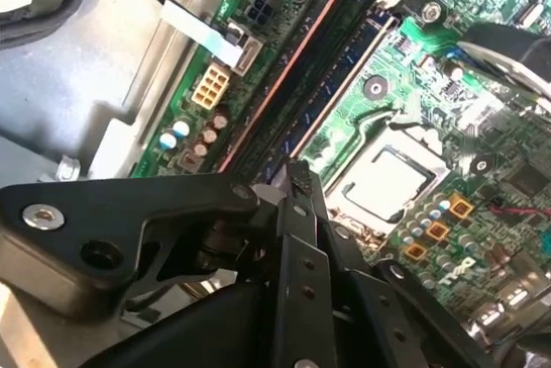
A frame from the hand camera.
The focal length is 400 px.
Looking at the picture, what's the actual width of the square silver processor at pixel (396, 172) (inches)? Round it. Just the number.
2
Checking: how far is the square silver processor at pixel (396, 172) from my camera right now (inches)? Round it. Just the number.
8
